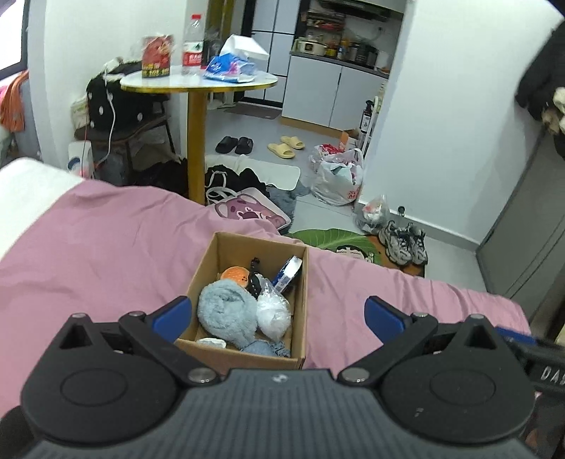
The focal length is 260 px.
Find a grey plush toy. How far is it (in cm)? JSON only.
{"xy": [226, 306], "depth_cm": 33.4}
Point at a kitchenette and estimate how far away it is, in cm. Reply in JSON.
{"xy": [332, 50], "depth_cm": 204.4}
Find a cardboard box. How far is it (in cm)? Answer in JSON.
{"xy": [228, 249], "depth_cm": 42.4}
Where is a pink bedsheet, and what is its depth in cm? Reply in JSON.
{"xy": [108, 252], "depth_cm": 43.7}
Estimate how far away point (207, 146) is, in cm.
186.4
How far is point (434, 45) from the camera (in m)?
0.787
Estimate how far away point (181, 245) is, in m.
0.482
